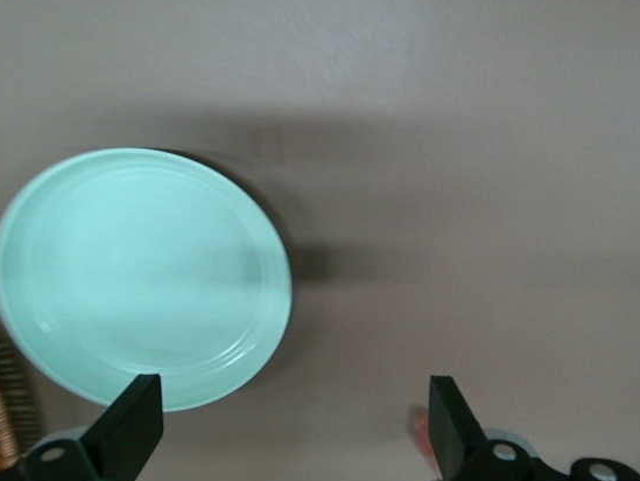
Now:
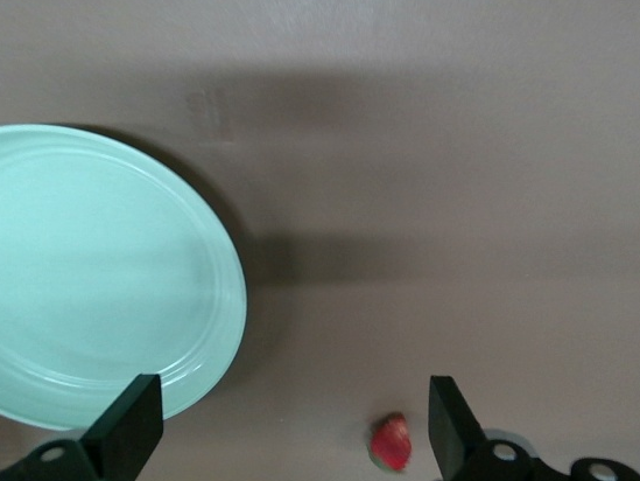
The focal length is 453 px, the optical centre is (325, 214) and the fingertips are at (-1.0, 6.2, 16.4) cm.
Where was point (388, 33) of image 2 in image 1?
[413, 87]
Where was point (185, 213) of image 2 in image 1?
[242, 223]
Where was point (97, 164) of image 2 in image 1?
[176, 181]
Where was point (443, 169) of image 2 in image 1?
[453, 196]
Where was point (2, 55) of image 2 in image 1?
[111, 94]
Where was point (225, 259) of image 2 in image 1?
[273, 262]
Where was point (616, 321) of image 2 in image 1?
[600, 329]
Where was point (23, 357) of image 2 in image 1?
[94, 345]
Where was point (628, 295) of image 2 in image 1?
[610, 307]
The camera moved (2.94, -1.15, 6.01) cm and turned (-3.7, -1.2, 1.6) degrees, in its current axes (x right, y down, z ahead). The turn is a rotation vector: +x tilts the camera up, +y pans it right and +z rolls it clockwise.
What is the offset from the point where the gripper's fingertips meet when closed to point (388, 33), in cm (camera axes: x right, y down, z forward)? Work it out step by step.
In image 1: (413, 87)
Lens distortion: small
Without the rotation = (413, 87) rotated by (3.7, 1.2, -1.6) degrees = (421, 52)
Parallax in x = 421 - 388 = 33 px
Pixels from centre = 421 - 325 = 96 px
Depth = (focal length * move right - pixels from centre * move ahead) / parallax = (453 * 2.94 - 96 * 6.01) / 33 = (1331.82 - 576.96) / 33 = 754.86 / 33 = 22.9 cm
Right of the camera = (x - centre x) * depth / focal length = (388 - 325) * 22.9 / 453 = 3.2 cm
Down from the camera = (y - centre y) * depth / focal length = (33 - 214) * 22.9 / 453 = -9.1 cm
From the fingertips = (right, down, depth) - fingertips = (3.2, -9.1, 22.9) - (-1.0, 6.2, 16.4) = (4.2, -15.3, 6.5) cm
Between the fingers? no
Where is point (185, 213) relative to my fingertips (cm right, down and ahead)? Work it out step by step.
In image 1: (242, 223)
Lens distortion: small
Without the rotation = (242, 223) rotated by (3.7, 1.2, -1.6) degrees = (252, 196)
Parallax in x = 252 - 185 = 67 px
Pixels from centre = 252 - 325 = -73 px
Depth = (focal length * move right - pixels from centre * move ahead) / parallax = (453 * 2.94 - (-73) * 6.01) / 67 = (1331.82 - (-438.73)) / 67 = 1770.55 / 67 = 26.4 cm
Right of the camera = (x - centre x) * depth / focal length = (185 - 325) * 26.4 / 453 = -8.2 cm
Down from the camera = (y - centre y) * depth / focal length = (213 - 214) * 26.4 / 453 = -0.1 cm
From the fingertips = (right, down, depth) - fingertips = (-8.2, -0.1, 26.4) - (-1.0, 6.2, 16.4) = (-7.2, -6.3, 10.0) cm
Between the fingers? no
